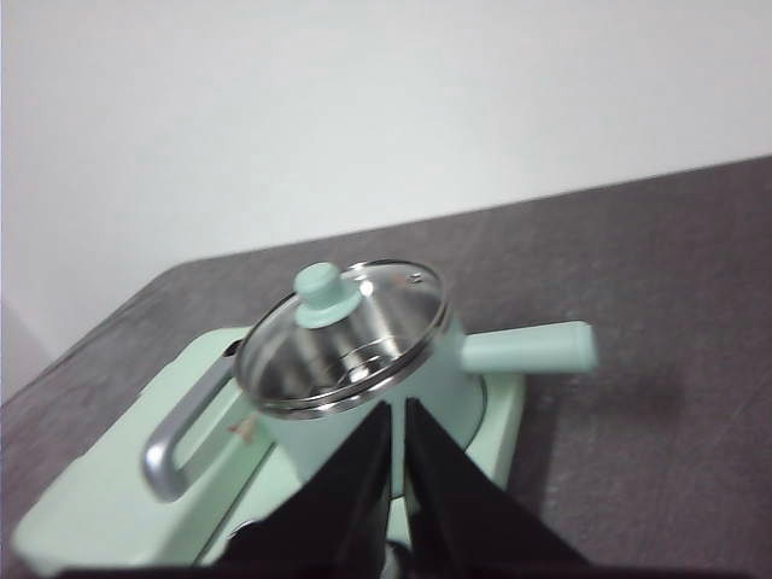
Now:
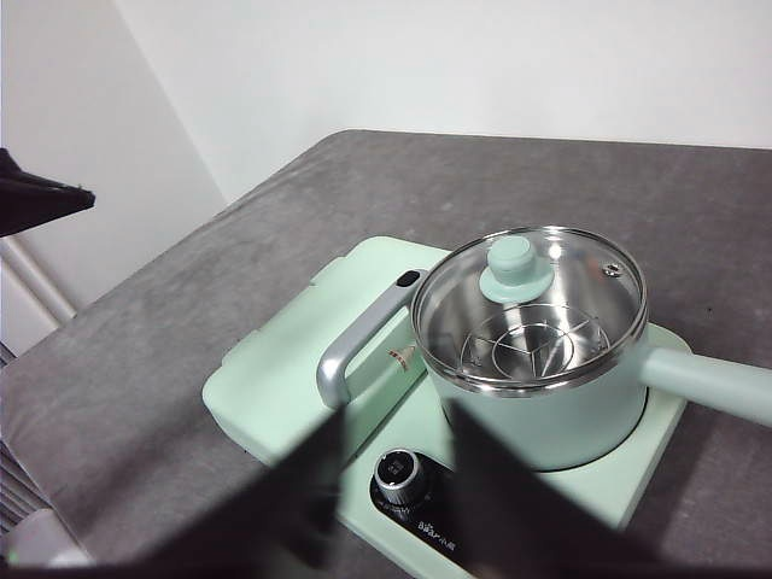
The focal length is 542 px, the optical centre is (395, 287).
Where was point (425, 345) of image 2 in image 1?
[254, 395]
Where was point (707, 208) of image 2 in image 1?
[511, 247]
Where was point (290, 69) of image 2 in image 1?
[113, 215]
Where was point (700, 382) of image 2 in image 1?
[511, 351]
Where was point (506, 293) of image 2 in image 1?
[321, 317]
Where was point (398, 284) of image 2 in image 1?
[225, 354]
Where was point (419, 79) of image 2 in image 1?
[243, 198]
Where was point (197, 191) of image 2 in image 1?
[27, 366]
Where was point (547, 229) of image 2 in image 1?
[354, 269]
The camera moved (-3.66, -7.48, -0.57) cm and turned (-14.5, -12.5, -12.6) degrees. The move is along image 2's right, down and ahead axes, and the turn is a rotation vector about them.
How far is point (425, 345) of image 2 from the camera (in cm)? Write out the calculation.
Match in image 1: (254, 395)
Lens distortion: small
Without the rotation = (254, 395) rotated by (14.5, 12.5, 12.6) degrees = (372, 237)
Shift in y = 237 − 345 = -108 px
Pixels from centre = 237 − 287 = -50 px
Depth = (focal length × move down − pixels from centre × move ahead) / shift = (542 × (-7.48) − (-50) × (-0.57)) / (-108) = (-4054.16 − 28.5) / (-108) = -4082.66 / (-108) = 37.8 cm
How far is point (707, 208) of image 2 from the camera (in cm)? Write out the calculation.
Match in image 1: (511, 247)
Lens distortion: small
Without the rotation = (511, 247) rotated by (14.5, 12.5, 12.6) degrees = (675, 140)
Shift in y = 140 − 208 = -68 px
Pixels from centre = 140 − 287 = -147 px
Depth = (focal length × move down − pixels from centre × move ahead) / shift = (542 × (-7.48) − (-147) × (-0.57)) / (-68) = (-4054.16 − 83.79) / (-68) = -4137.95 / (-68) = 60.9 cm
